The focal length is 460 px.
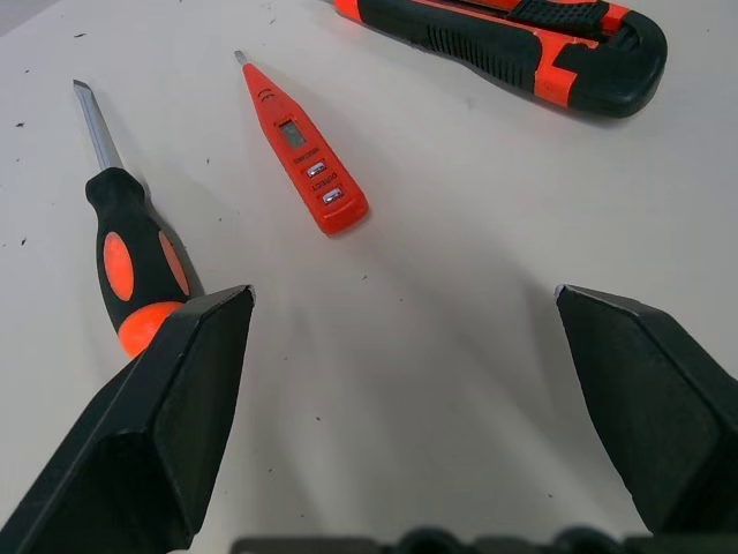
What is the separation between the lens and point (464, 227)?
0.132 m

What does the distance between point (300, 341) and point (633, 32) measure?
0.141 meters

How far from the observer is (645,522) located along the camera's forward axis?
6.9cm

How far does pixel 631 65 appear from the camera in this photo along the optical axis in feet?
0.445

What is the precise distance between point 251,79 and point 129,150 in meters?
0.060

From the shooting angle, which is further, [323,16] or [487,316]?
[323,16]

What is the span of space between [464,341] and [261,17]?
0.179 m

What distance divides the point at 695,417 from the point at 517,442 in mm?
48

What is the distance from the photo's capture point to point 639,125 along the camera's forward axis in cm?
13.7

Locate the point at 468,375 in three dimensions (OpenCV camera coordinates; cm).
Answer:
(2.5, 2.4, 11.3)

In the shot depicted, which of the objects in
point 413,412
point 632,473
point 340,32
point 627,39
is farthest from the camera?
point 340,32

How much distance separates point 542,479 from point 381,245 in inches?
2.92

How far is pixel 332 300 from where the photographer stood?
13.2 cm

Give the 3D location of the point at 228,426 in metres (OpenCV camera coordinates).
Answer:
(-0.026, 0.028, 0.086)

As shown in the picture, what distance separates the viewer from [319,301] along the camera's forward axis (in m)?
0.133

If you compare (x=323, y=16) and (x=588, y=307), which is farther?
(x=323, y=16)

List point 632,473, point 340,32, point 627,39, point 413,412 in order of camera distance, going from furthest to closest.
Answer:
1. point 340,32
2. point 627,39
3. point 413,412
4. point 632,473

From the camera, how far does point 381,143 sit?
0.155 m

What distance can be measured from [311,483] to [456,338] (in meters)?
0.050

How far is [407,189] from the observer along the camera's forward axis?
0.471 ft

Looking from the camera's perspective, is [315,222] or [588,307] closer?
[588,307]

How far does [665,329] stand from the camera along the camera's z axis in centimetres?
7.1

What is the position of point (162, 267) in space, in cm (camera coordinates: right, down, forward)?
(-6.2, -0.4, 13.8)
